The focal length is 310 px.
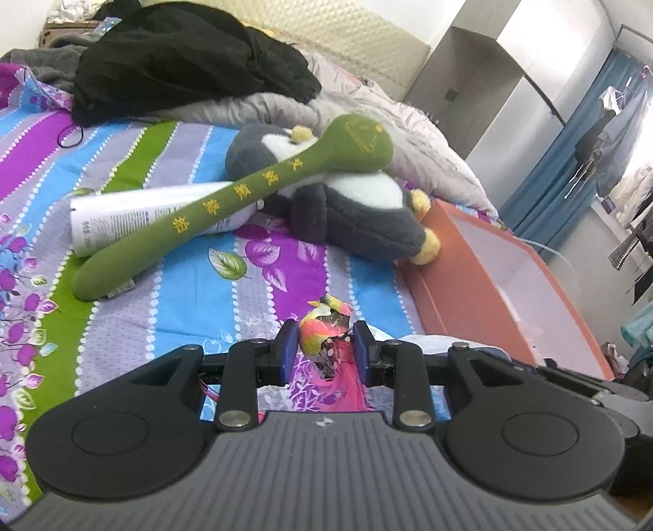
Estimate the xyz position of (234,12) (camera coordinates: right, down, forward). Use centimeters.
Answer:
(-51.8, -137.5, 125.9)

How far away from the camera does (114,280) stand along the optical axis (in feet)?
0.74

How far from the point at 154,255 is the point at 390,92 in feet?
6.60

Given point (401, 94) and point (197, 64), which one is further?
point (401, 94)

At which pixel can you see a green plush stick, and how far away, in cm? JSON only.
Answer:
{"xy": [227, 200], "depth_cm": 29.6}

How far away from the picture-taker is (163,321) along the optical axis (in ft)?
0.79

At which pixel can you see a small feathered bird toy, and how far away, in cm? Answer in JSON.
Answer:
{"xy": [323, 326], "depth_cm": 15.0}

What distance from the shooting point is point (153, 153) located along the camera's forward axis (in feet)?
1.25

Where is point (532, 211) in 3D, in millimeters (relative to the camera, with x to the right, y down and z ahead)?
(1683, -369, 2074)

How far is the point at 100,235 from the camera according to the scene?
0.750 ft

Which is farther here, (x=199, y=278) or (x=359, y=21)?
(x=359, y=21)

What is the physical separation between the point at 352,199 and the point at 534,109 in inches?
83.56

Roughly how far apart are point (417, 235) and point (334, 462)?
37.0 centimetres

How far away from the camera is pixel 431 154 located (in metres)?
0.92

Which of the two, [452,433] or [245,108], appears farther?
[245,108]

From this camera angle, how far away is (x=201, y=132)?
18.37 inches

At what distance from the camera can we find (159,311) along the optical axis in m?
0.24

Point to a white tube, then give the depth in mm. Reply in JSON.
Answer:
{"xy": [122, 216], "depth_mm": 243}

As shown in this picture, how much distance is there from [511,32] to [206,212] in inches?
76.87

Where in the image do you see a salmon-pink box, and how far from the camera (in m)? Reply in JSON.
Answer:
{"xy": [469, 286], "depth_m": 0.344}

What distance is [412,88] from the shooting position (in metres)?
1.84
